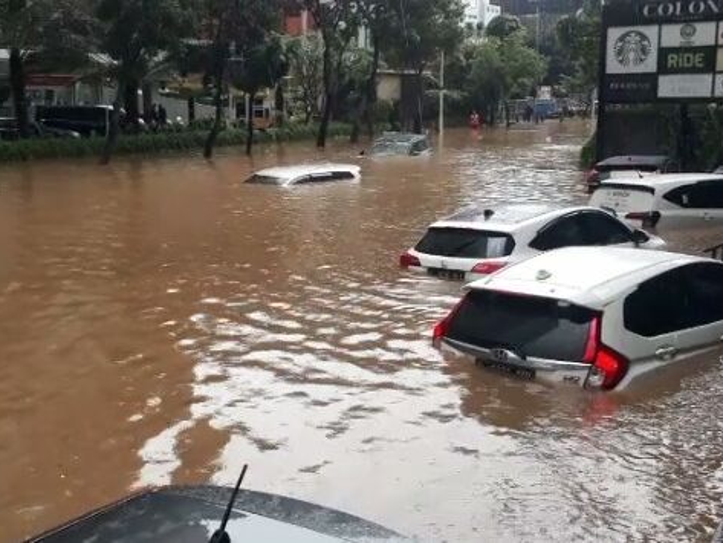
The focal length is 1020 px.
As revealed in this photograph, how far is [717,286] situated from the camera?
10.1 m

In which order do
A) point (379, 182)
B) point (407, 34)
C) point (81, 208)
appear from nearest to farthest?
point (81, 208)
point (379, 182)
point (407, 34)

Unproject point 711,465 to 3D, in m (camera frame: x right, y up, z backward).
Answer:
(2.49, -1.39, -7.48)

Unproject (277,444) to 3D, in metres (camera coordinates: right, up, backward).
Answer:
(-0.65, -1.33, -7.87)

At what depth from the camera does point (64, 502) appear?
22.2 ft

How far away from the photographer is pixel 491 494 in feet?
22.7

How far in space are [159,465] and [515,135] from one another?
58.8 meters

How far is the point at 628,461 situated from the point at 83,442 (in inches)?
161

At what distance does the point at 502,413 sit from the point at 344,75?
5153cm

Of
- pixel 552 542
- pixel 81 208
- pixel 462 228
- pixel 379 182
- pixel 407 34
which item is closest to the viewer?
pixel 552 542

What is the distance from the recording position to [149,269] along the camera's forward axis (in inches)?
598

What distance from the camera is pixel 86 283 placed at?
46.2 ft

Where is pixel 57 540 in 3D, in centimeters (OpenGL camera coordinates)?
(-103, -92, -342)

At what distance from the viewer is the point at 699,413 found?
8.52 meters

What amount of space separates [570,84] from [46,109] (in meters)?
23.5

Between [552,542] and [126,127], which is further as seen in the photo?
[126,127]

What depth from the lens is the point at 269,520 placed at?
3.42 m

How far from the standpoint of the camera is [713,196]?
18.7m

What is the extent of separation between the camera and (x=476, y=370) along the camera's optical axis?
9.31m

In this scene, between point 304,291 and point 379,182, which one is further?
point 379,182

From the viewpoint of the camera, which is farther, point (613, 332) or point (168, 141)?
point (168, 141)

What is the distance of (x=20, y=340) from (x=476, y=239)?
568 centimetres

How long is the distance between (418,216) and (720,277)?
1228 cm
